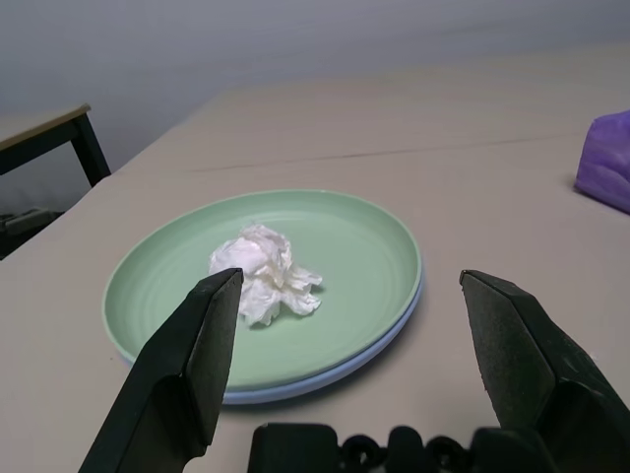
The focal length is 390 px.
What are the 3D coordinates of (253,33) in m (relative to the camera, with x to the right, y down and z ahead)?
(-0.216, -0.706, 1.335)

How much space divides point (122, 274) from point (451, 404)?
0.20m

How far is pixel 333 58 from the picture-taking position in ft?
4.46

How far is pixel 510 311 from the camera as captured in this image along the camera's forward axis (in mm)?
89

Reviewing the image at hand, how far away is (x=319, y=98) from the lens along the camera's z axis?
74.9 cm

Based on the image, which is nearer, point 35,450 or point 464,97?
point 35,450

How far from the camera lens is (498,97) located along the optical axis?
1.960 feet

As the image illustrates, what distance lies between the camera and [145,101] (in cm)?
148.5

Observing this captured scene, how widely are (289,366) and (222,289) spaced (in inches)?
4.02

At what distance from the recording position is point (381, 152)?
457 millimetres

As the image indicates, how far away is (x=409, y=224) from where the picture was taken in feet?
1.02

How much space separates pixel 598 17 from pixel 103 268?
1589 mm

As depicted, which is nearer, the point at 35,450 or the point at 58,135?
the point at 35,450

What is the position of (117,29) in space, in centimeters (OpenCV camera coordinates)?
(-70.4, -73.8, 135.6)

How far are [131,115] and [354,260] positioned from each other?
1.55 meters

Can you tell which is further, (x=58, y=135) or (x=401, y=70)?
(x=58, y=135)

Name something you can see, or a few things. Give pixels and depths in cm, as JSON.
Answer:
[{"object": "pale blue plate", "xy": [294, 390], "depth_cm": 16.9}, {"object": "mint green plate", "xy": [368, 259], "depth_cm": 25.0}]

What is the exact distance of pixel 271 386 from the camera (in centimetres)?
16.8
